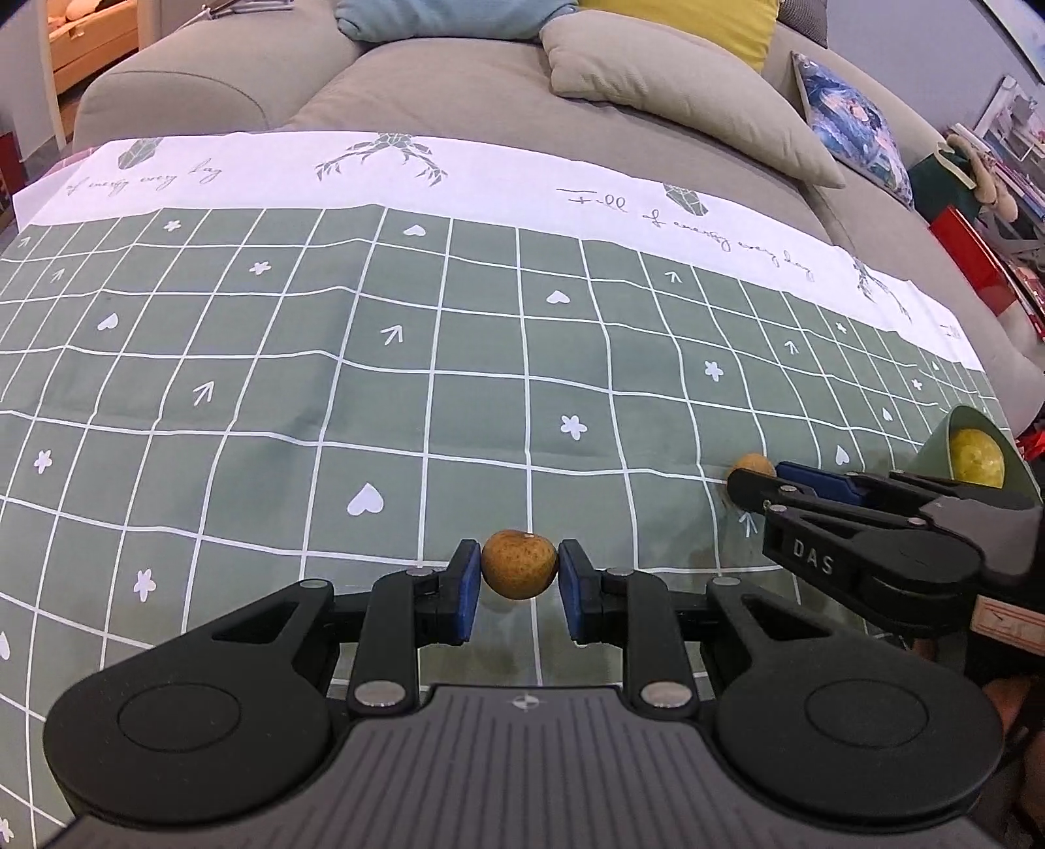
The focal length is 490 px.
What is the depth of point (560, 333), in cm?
27.5
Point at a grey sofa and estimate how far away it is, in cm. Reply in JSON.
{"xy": [456, 85], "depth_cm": 48.3}
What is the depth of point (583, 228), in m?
0.35
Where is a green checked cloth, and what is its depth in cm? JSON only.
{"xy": [326, 391], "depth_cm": 21.8}
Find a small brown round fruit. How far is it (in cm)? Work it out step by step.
Pixel: (518, 563)
Endpoints: (515, 599), (522, 531)
Span in the image = sqrt((522 - 515)**2 + (599 - 531)**2) = 68 px
Actual span ~ 2.1 cm
Depth = focal length * actual span / span in the image = 490 * 2.1 / 68 = 15.1 cm
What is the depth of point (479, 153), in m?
0.39
